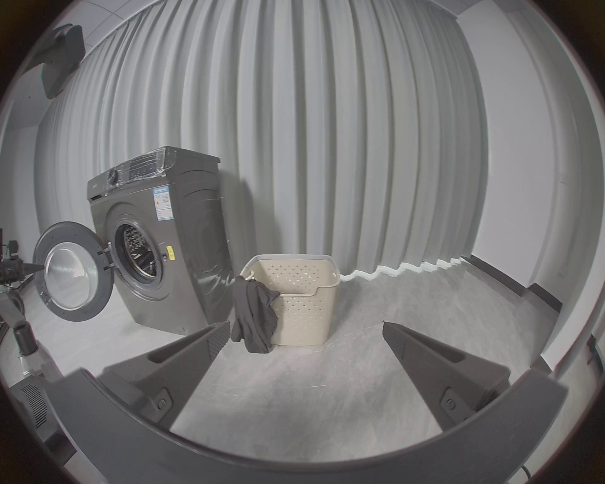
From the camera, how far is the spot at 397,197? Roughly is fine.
106 centimeters
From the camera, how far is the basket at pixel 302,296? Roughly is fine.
57 centimeters
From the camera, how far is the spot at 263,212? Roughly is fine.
102 centimeters
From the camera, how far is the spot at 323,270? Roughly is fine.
80 centimeters
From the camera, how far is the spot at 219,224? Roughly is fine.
81 centimeters
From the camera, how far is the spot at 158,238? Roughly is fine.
48 centimeters
